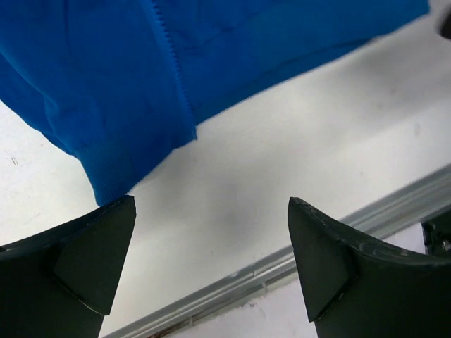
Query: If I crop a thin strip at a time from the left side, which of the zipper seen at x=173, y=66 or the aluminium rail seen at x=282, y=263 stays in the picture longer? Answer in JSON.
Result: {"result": "the aluminium rail"}
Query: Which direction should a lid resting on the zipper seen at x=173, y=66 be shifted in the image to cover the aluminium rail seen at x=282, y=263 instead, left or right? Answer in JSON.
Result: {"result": "right"}
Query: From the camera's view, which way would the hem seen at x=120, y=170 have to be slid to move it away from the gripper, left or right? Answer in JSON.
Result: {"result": "left"}
